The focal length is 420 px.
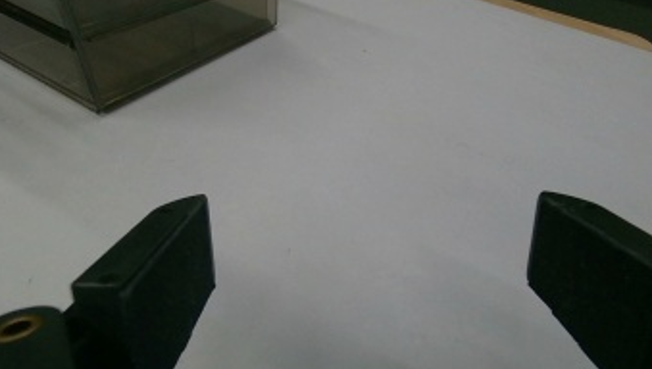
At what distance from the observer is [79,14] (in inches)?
6.52

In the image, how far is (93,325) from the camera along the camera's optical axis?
2.42 inches

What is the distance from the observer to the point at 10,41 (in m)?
0.203

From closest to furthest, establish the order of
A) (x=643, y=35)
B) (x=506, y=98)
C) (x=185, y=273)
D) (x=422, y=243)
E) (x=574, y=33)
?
(x=185, y=273) < (x=422, y=243) < (x=506, y=98) < (x=574, y=33) < (x=643, y=35)

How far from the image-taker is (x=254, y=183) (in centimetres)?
17.0

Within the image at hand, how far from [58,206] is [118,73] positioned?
0.227 feet

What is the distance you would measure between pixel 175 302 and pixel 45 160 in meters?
0.131

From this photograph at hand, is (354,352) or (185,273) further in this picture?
(354,352)

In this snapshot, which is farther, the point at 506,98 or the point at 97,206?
the point at 506,98

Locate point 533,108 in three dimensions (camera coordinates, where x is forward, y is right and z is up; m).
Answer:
(0.232, 0.117, 0.043)

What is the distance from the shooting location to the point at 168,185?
6.52 inches

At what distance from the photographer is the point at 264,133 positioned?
0.194m

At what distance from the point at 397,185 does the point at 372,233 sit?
1.18 inches

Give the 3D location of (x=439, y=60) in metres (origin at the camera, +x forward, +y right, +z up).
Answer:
(0.263, 0.072, 0.079)

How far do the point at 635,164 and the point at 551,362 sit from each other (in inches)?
5.21

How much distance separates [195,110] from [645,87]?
27.9cm

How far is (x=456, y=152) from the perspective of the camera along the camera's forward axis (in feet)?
0.641

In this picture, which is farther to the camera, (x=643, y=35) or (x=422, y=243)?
(x=643, y=35)

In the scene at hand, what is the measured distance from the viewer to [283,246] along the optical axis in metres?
0.148

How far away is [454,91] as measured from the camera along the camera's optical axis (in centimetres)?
23.7

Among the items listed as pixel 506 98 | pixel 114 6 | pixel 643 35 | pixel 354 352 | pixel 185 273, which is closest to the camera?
pixel 185 273

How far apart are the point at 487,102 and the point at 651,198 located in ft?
0.297

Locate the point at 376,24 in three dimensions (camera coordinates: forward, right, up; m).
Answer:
(0.297, 0.036, 0.114)
